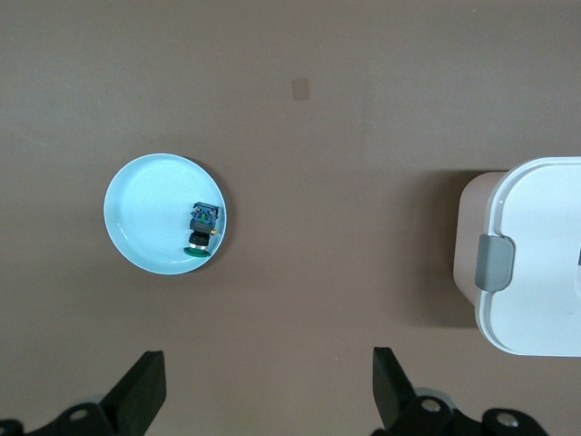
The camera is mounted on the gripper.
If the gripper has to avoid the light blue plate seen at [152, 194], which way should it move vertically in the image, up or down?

Down.

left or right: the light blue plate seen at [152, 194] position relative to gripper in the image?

Left.

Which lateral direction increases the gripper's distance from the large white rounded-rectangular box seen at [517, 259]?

Left.

